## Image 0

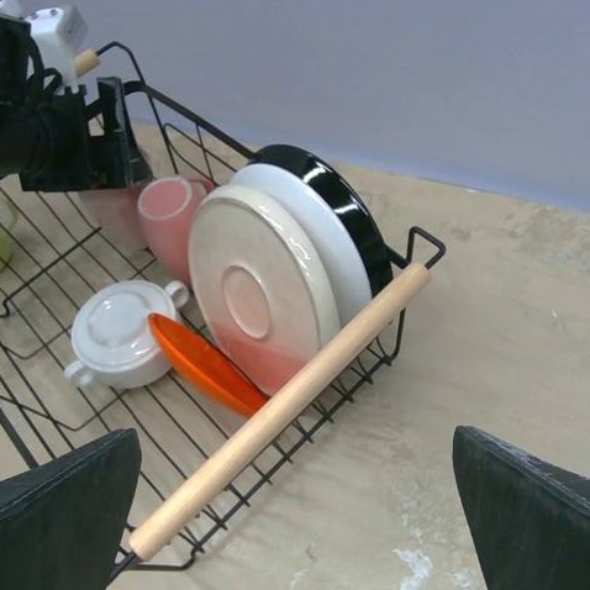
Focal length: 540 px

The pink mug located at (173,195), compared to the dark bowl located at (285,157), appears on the left side in the image.
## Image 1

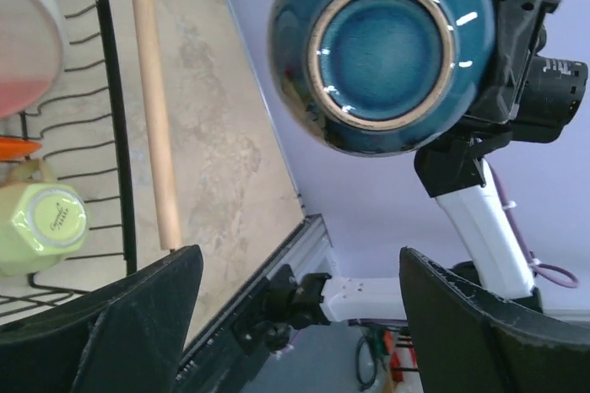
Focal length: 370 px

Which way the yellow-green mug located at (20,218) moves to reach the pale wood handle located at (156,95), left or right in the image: right.
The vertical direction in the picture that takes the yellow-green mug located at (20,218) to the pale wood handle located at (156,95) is up.
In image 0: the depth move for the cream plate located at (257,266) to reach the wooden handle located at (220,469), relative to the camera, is closer
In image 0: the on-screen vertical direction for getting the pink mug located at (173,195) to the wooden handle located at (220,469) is down
